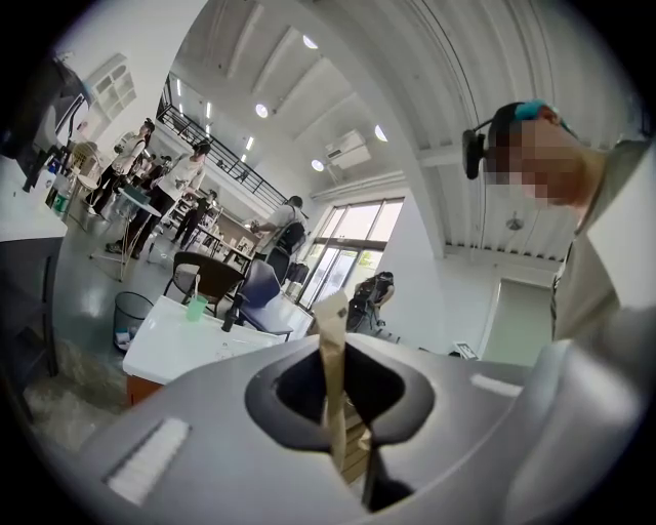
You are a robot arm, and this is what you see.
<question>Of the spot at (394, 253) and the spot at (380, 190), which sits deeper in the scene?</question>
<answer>Of the pair the spot at (394, 253) and the spot at (380, 190), the one farther out is the spot at (380, 190).</answer>
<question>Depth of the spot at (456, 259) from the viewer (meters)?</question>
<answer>The distance from the camera to the spot at (456, 259) comes out to 2.37 metres.</answer>
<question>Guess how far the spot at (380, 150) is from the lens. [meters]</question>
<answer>The spot at (380, 150) is at a depth of 4.05 metres.</answer>
